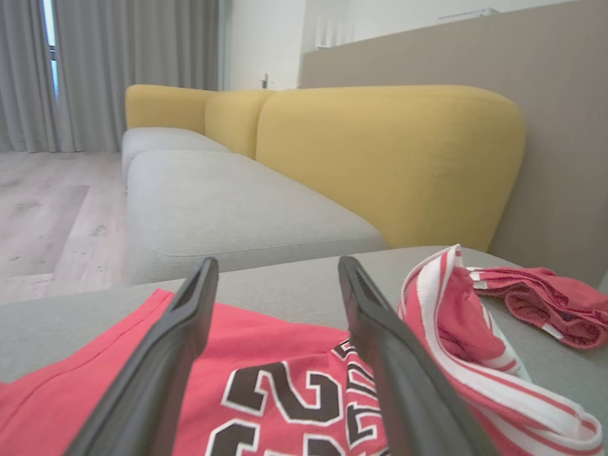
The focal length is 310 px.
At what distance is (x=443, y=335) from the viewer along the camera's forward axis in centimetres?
19.3

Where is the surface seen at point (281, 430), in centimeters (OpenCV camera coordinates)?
(-1.3, 12.2, 17.9)

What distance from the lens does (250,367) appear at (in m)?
0.21

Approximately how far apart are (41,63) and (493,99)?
3.52 metres

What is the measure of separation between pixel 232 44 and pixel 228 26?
0.19m

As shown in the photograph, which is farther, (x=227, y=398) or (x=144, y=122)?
(x=144, y=122)

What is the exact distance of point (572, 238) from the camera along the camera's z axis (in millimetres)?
746

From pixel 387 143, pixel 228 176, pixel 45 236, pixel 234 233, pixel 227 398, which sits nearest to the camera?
pixel 227 398

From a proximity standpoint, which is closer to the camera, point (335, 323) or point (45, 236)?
point (335, 323)

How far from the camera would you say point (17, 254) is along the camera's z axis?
102.5 cm

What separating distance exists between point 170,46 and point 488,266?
11.564 ft

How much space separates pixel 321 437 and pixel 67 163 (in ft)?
10.10

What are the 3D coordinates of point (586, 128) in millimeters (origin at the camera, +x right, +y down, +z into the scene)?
(617, -217, 714)

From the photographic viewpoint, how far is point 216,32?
10.464 ft

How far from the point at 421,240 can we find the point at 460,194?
13.3 centimetres

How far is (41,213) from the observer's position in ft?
4.63

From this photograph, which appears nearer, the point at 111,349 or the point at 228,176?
the point at 111,349

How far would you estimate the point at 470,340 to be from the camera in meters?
0.19

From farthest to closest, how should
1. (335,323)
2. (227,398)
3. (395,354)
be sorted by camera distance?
(335,323), (227,398), (395,354)

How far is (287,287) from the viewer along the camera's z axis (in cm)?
37.6

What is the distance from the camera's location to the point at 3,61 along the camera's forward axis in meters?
2.43

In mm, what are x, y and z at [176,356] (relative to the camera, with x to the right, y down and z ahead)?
(-29, 30, 68)

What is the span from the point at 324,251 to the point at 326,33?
5.239 feet
